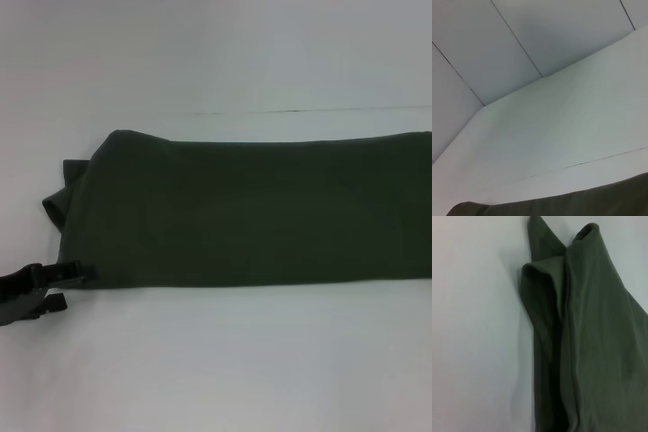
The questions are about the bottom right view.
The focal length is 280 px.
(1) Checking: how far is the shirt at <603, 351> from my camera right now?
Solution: approx. 9.9 inches
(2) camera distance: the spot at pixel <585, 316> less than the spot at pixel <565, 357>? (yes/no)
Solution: no
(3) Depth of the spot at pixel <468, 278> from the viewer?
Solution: approx. 7.1 inches
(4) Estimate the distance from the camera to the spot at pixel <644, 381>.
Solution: approx. 11.8 inches
